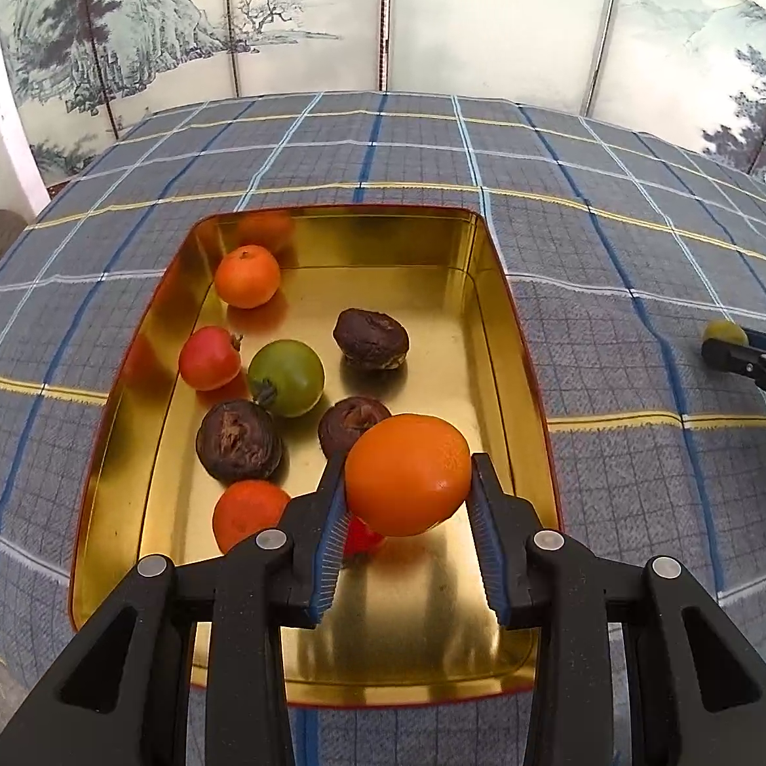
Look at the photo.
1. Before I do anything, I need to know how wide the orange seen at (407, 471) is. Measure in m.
0.033 metres
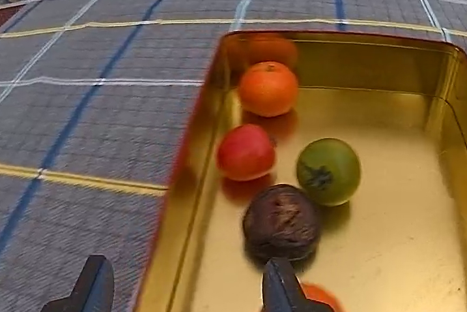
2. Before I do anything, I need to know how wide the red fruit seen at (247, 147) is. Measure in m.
0.033 metres
